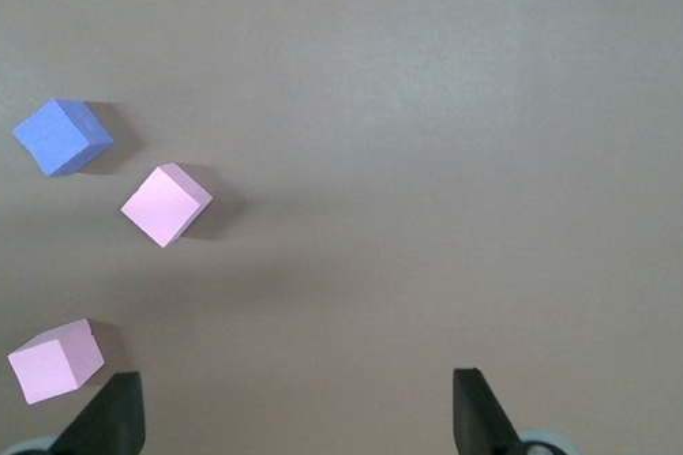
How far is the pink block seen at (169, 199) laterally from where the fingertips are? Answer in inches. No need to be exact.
left: 6
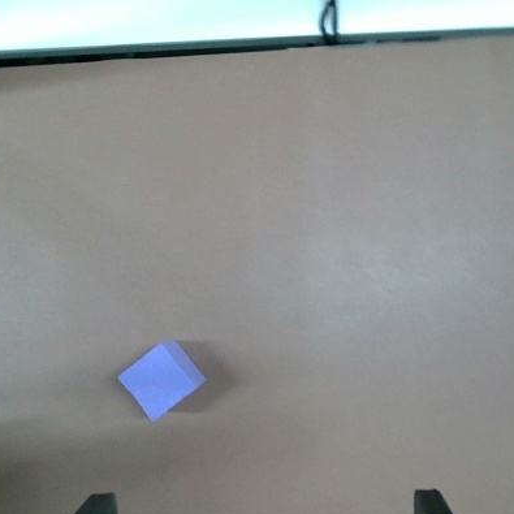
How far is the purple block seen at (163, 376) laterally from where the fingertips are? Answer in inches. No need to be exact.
left: 5
